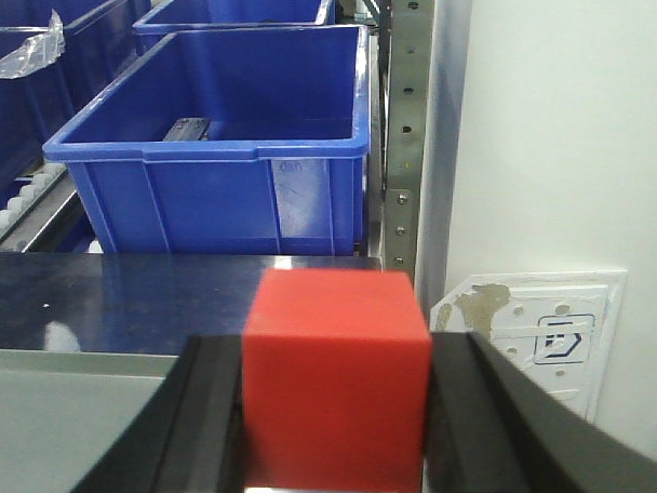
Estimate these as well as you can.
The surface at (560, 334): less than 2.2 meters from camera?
Yes.
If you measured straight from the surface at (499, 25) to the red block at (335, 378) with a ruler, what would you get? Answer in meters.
0.679 meters.
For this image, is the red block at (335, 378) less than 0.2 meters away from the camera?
Yes.
